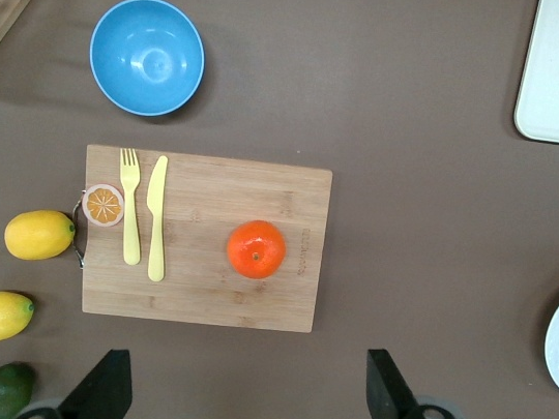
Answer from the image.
distance camera the orange at 257,244
Answer in millimetres. A rough figure will do.
Answer:
501
